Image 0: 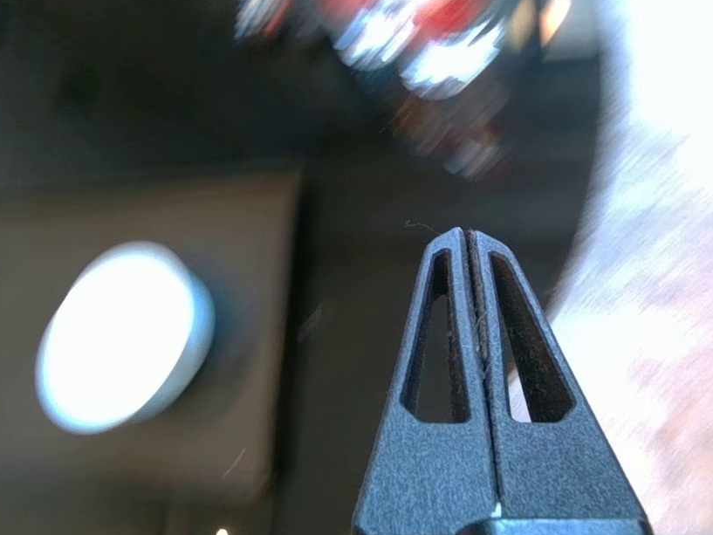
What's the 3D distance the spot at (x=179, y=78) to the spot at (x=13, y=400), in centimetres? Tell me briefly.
About 33.0 cm, straight-line.
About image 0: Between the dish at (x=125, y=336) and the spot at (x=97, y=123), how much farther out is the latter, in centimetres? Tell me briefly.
About 12.3 cm further away.
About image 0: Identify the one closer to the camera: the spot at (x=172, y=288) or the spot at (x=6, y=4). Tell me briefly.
That would be the spot at (x=172, y=288).
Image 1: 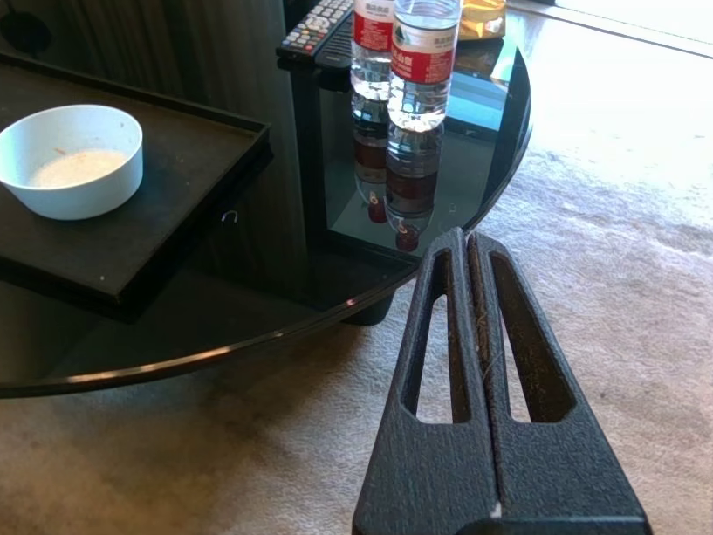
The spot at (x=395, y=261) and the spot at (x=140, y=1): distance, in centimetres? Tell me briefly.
Just about 57.9 cm.
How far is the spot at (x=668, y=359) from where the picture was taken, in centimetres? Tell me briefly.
Roughly 93.0 cm.
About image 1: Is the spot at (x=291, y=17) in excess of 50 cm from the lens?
yes
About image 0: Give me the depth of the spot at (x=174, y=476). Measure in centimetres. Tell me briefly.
Looks like 43.3 cm.
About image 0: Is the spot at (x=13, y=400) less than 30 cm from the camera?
no
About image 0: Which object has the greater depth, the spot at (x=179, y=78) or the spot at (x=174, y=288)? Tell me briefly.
It would be the spot at (x=179, y=78).
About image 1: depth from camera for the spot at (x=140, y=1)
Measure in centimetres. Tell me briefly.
About 80.4 cm.
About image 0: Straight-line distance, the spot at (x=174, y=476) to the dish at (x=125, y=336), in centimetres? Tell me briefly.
Looks like 12.3 cm.
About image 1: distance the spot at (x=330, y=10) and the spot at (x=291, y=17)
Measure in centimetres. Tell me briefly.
Approximately 6.1 cm.
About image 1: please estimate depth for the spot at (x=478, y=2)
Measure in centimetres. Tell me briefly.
Looks like 74.1 cm.
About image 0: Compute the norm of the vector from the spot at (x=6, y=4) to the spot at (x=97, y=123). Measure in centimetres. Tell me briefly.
26.8 cm or so.
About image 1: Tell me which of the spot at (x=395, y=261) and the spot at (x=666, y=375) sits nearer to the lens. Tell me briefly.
The spot at (x=395, y=261) is closest.
